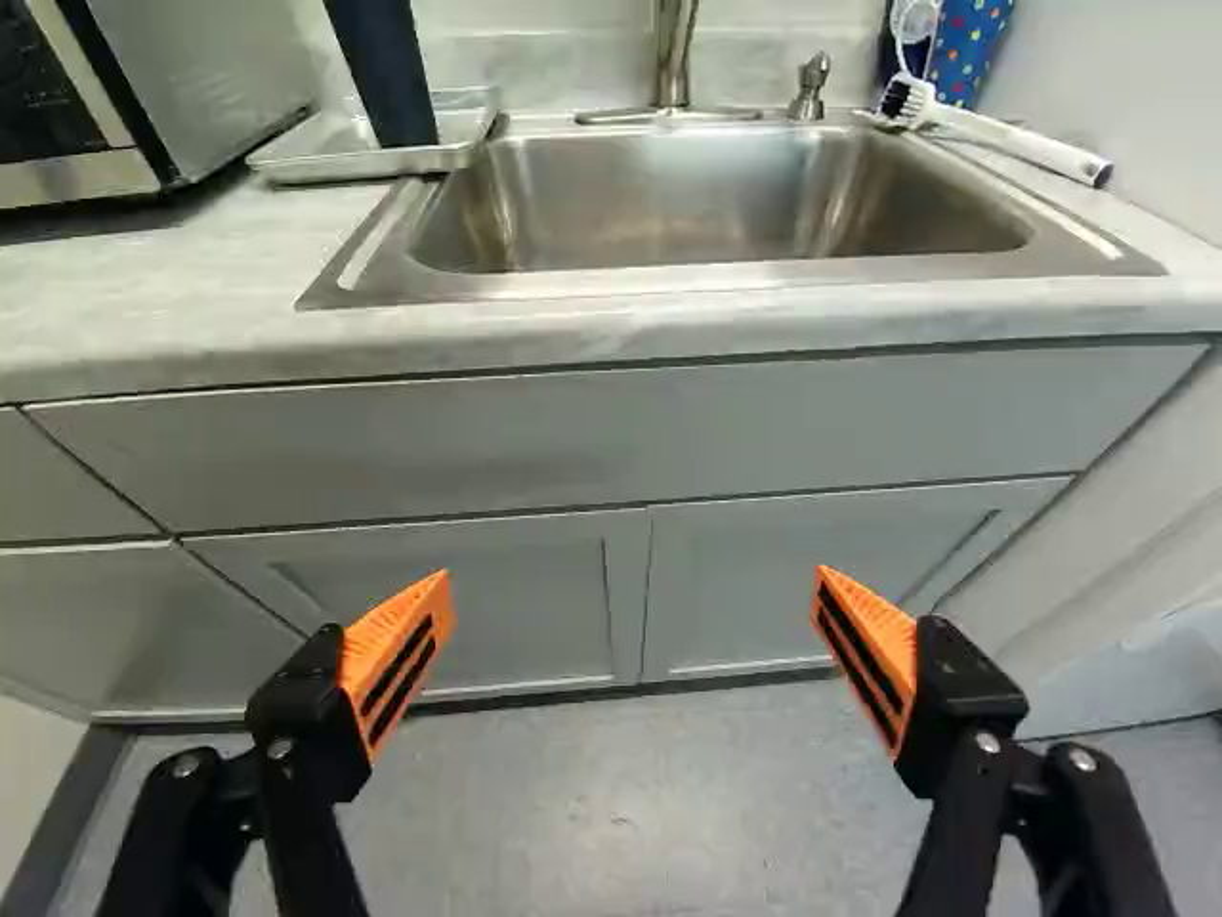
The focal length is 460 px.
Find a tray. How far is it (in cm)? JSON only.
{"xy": [319, 134], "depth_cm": 55.4}
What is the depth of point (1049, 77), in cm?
54.7
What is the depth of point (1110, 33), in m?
0.47
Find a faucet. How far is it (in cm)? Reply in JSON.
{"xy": [673, 29], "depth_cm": 61.3}
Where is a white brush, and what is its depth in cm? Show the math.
Position in the image: (909, 106)
Edges: (883, 95), (1111, 164)
Apparent size = sqrt((1111 - 883)^2 + (164 - 95)^2) = 238 px
Actual size: about 27.1 cm
Distance = focal length * actual size / apparent size = 460 * 27.1 / 238 = 52.4 cm
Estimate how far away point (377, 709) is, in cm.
12.9
